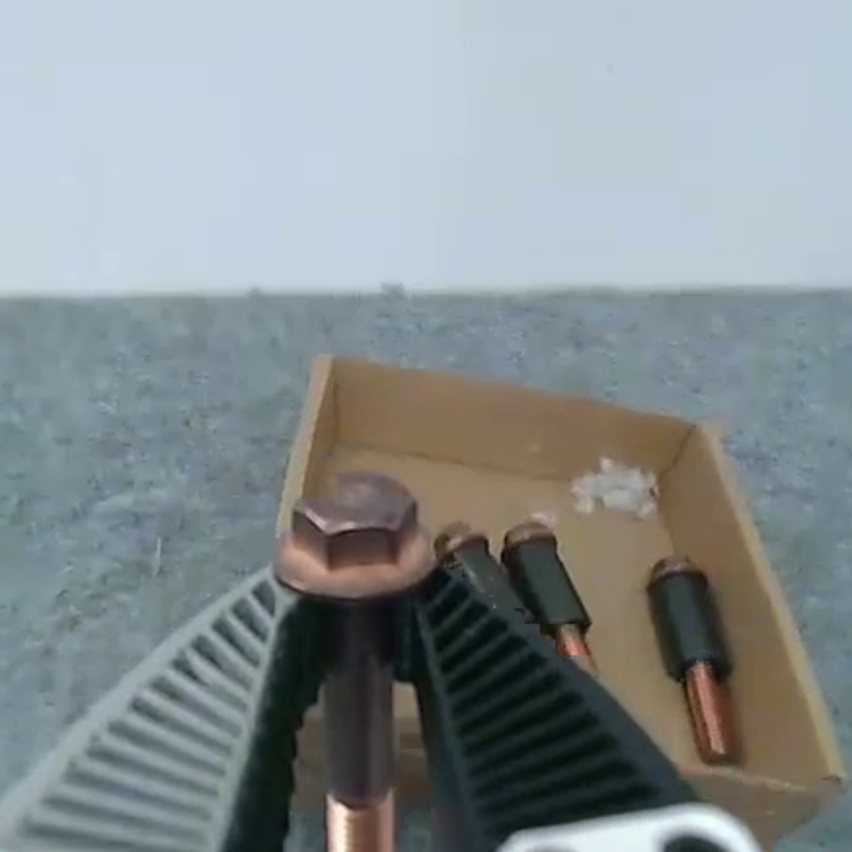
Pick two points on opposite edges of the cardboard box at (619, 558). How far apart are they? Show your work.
Real size ≈ 19.2 cm
Edges: (316, 361), (817, 686)
Size in the image = √((817 - 316)² + (686 - 361)²) = 597 px
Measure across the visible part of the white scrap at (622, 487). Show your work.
Real size ≈ 3.5 cm
Edges: (572, 484), (657, 490)
Size in the image = √((657 - 572)² + (490 - 484)²) = 85 px
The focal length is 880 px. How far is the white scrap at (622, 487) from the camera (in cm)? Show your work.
Depth = focal length · real size / size in the image = 880 · 3.5 / 85 = 36.2 cm
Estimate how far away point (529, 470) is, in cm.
35.2
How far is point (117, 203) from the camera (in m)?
0.385
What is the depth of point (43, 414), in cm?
33.5
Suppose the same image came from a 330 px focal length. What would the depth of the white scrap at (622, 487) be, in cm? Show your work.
Depth = focal length · real size / size in the image = 330 · 3.5 / 85 = 13.6 cm
